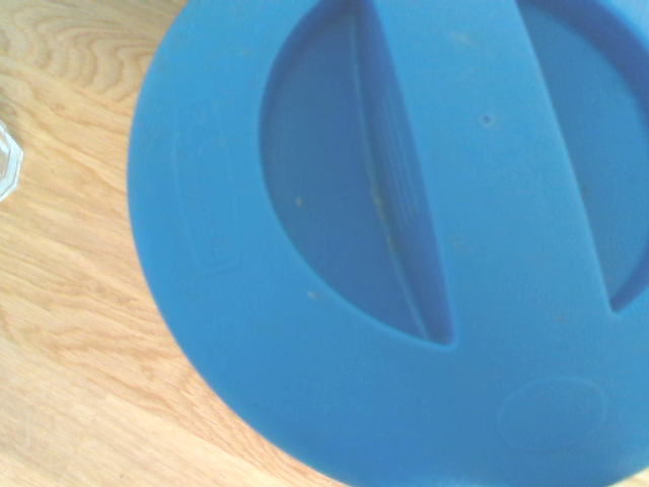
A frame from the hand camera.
Operator: what is distance of the spot at (x=51, y=153) to the camera
Robot: 37.1cm
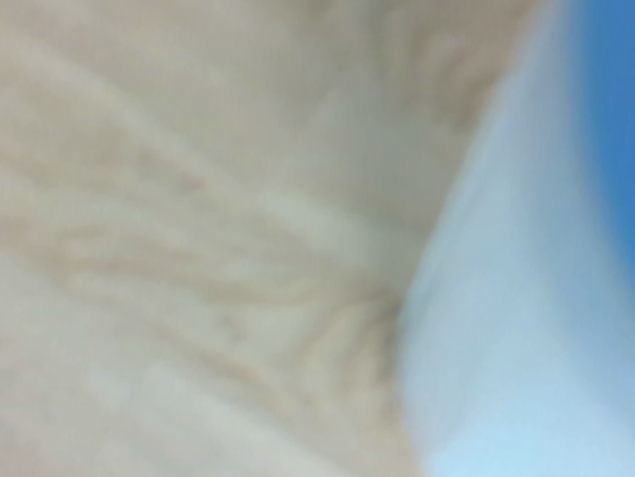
Operator: what is distance of the spot at (x=96, y=127) to the camera
Robot: 38.7cm
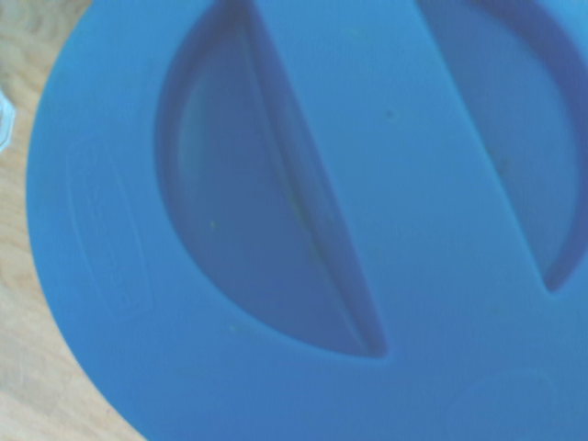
Operator: what is distance of the spot at (x=14, y=118) to the camera
Robot: 36.0cm
